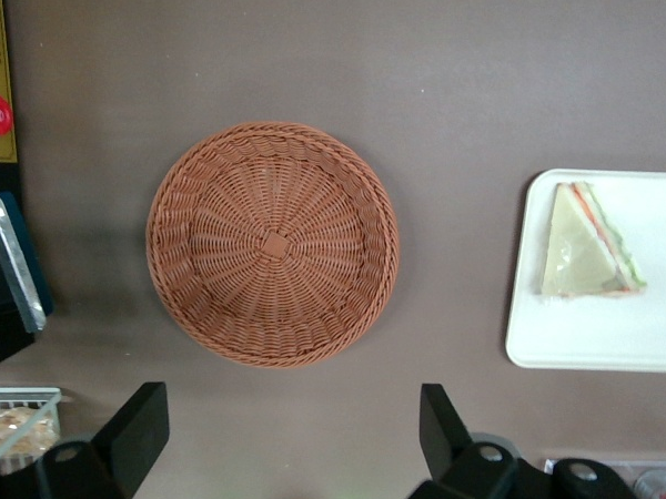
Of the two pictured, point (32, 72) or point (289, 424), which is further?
point (289, 424)

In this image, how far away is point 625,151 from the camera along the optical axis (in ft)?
1.722

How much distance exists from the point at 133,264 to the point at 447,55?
1.522 feet

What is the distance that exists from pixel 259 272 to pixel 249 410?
0.210 m

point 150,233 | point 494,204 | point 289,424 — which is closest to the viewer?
point 150,233

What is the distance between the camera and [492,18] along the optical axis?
49.0 centimetres

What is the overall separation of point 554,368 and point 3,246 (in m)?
0.687

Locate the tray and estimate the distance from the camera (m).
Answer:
(594, 346), 0.582 m

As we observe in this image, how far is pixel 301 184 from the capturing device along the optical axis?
0.519 meters

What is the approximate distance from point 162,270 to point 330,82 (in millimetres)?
296

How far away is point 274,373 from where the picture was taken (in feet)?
1.941

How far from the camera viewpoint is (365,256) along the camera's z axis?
1.748ft

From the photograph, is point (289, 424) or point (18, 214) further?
point (289, 424)

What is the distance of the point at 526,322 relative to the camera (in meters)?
0.572

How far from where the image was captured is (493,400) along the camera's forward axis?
23.76 inches

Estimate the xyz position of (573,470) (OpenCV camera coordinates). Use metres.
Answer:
(0.054, 0.050, 0.096)

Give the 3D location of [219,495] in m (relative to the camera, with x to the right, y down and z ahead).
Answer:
(-0.171, 0.369, 0.639)

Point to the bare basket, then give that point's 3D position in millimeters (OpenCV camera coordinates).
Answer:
(272, 243), at (-76, -8, 537)

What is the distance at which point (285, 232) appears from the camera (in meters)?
0.533
